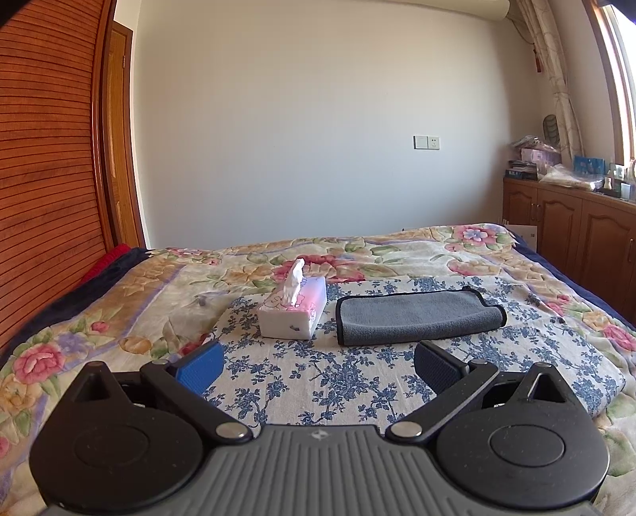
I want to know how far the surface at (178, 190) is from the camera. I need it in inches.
66.6
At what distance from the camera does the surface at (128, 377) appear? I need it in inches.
3.3
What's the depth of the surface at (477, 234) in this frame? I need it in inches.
39.2
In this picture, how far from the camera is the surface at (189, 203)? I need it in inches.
67.9
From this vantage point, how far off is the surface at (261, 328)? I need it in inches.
18.9
